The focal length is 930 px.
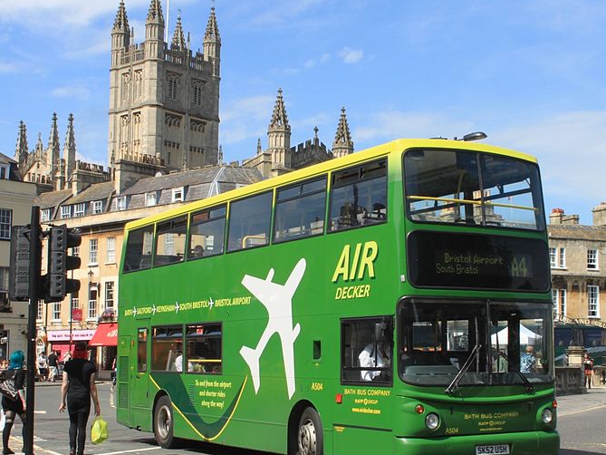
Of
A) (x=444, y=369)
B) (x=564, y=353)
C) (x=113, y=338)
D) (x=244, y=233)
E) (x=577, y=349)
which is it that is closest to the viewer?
(x=444, y=369)

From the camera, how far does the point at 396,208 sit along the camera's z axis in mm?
11703

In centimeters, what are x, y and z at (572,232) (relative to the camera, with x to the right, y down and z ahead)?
(1808, 33, 6239)

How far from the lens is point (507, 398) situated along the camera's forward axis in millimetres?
11934

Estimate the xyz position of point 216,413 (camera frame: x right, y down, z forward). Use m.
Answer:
(-1.44, 3.11, 15.54)

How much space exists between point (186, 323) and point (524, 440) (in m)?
6.87

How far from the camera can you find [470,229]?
471 inches

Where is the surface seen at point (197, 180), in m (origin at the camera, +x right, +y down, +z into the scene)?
(-7.78, -3.45, 69.06)

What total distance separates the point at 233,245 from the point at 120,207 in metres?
56.7

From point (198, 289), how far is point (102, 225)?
51.7 metres

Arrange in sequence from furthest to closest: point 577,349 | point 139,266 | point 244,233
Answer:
1. point 577,349
2. point 139,266
3. point 244,233

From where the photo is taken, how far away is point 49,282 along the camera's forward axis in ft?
45.1

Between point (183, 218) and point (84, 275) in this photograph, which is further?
point (84, 275)

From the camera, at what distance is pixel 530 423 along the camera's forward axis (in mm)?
12133

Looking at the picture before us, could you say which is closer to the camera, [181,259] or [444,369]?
[444,369]

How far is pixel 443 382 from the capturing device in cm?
1156

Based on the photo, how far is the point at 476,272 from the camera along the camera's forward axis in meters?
11.9

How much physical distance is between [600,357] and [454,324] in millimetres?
39230

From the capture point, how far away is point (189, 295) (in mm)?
16572

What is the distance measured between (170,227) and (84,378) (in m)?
4.21

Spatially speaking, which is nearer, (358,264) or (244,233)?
(358,264)

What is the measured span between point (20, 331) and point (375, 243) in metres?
45.8

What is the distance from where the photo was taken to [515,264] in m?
12.3
